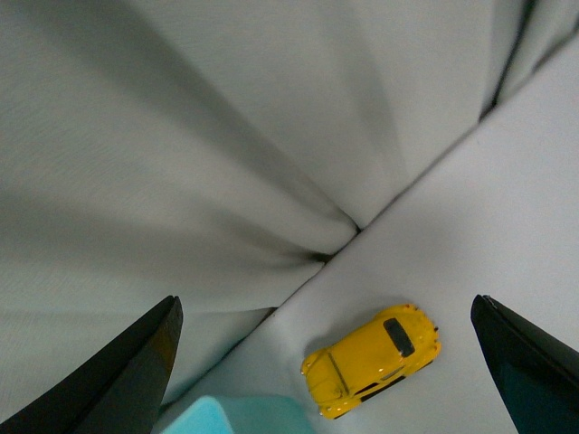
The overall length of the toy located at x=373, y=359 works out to 0.103 meters.
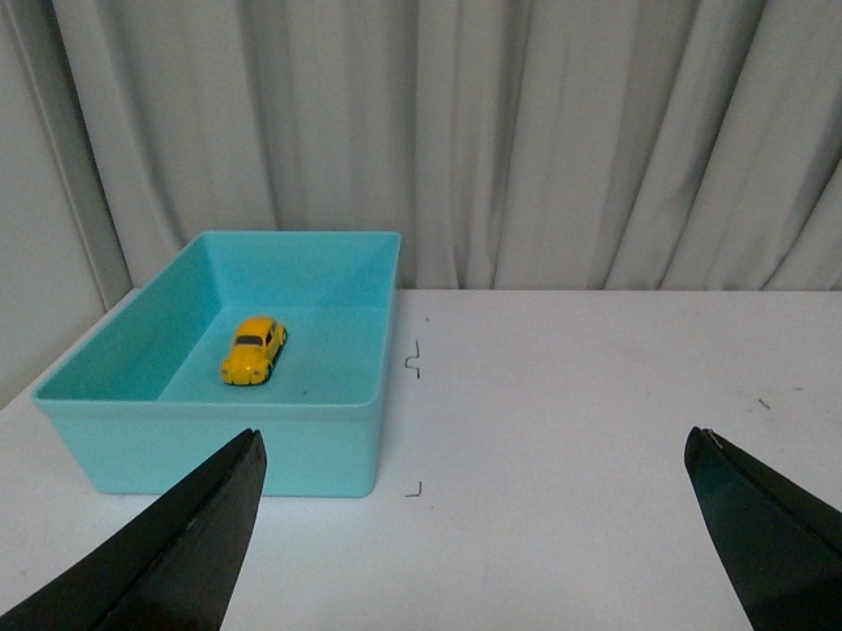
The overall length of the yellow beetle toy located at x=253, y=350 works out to 0.079 meters.
